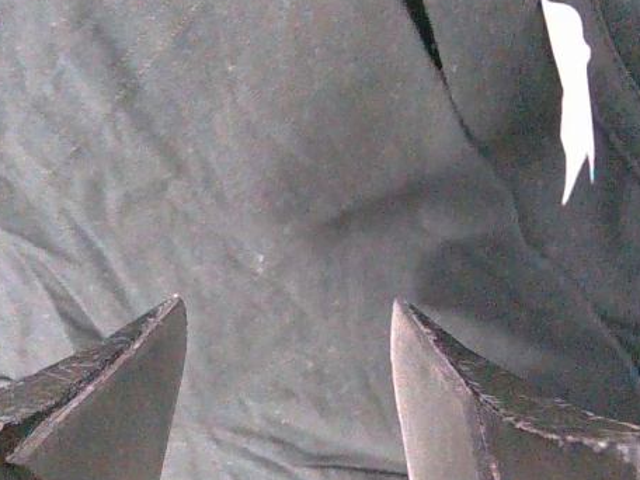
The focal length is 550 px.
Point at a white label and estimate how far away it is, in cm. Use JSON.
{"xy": [564, 21], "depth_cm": 11.4}
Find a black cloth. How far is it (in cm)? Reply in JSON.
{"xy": [115, 112], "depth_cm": 18.2}
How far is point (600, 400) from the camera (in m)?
0.153
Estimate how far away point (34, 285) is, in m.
0.252
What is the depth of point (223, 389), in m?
0.226
